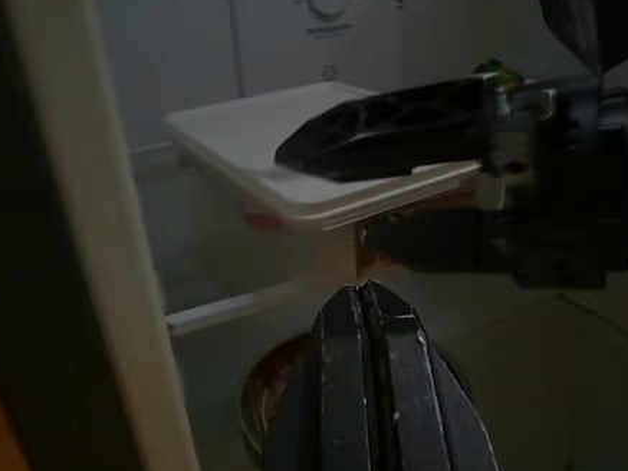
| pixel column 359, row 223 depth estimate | 9.6 inches |
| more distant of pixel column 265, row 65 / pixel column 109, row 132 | Pixel column 265, row 65 |
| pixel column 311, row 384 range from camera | 3.1 inches |
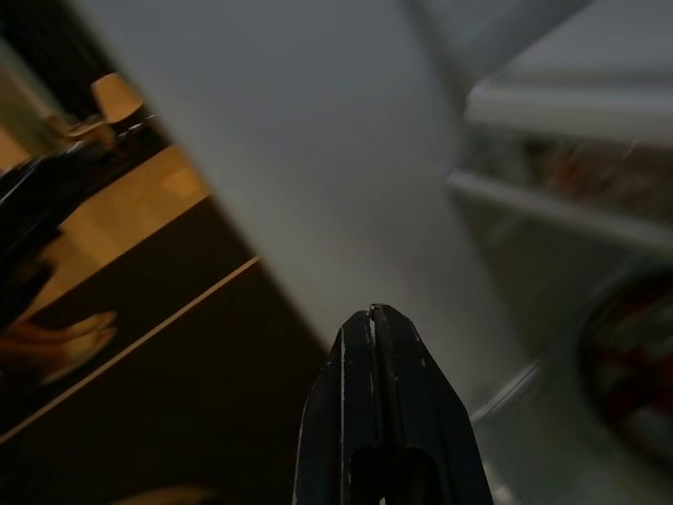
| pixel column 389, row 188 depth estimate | 10.8 inches |
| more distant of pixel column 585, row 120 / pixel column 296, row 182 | Pixel column 296, row 182 |
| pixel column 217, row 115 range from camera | 8.6 inches |
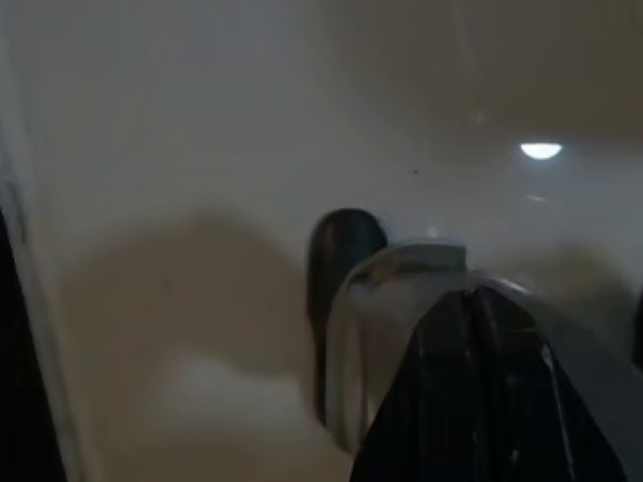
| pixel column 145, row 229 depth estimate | 25.7 inches |
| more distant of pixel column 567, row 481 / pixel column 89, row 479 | Pixel column 89, row 479 |
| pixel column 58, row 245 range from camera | 25.7 inches |
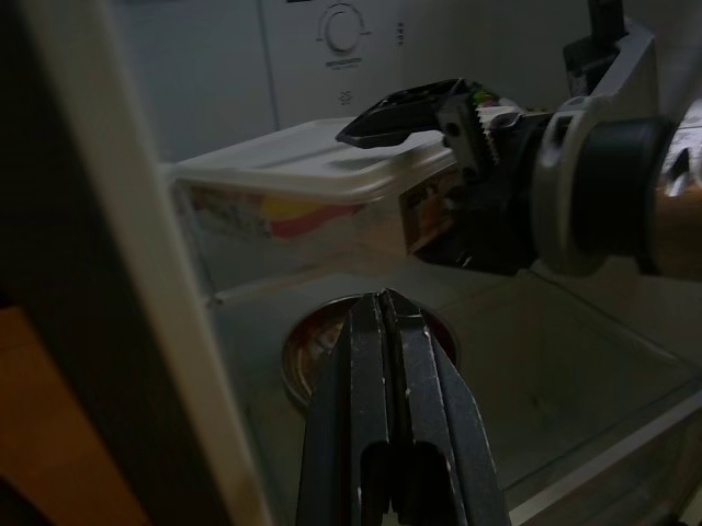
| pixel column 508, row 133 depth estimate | 6.9 inches |
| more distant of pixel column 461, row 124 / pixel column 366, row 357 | Pixel column 461, row 124 |
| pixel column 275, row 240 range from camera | 10.7 inches |
